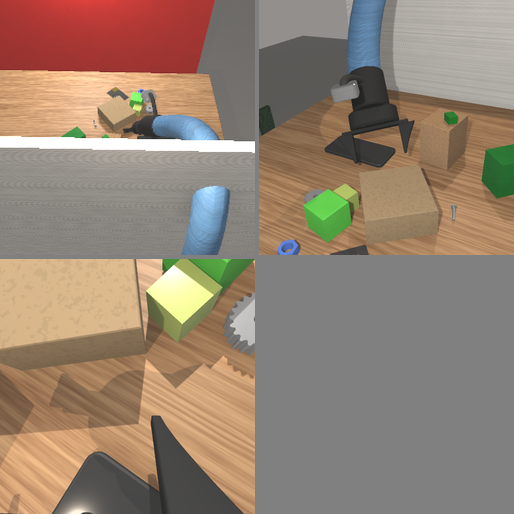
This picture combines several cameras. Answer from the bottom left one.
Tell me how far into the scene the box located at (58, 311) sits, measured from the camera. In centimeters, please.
13.0 centimeters.
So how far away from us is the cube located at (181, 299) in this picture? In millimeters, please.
137 millimeters.
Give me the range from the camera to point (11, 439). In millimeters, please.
174 millimeters.
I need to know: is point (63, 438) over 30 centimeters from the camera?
No.
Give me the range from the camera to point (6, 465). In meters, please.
0.171 meters.
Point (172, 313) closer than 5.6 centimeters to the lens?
No.
